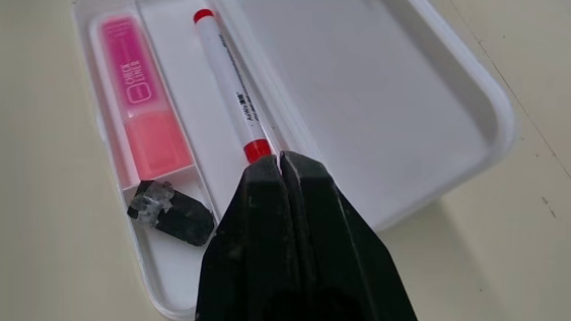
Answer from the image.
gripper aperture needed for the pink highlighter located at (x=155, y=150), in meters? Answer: 0.033 m
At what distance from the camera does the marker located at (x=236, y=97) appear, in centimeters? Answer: 21.4 cm
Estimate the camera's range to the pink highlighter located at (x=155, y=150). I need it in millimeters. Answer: 194 mm
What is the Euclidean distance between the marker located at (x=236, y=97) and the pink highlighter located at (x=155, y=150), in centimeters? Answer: 5.2 cm
